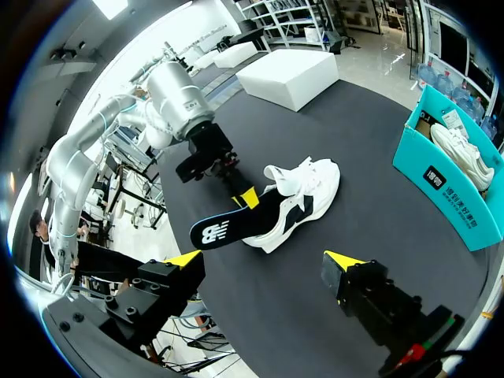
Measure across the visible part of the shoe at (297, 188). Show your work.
Actual size: about 21.1 cm
Edges: (280, 244), (307, 158)
Apparent size = sqrt((307 - 280)^2 + (244 - 158)^2) = 90 px
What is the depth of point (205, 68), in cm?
161.0
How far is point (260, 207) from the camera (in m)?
0.345
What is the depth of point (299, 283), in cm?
34.4
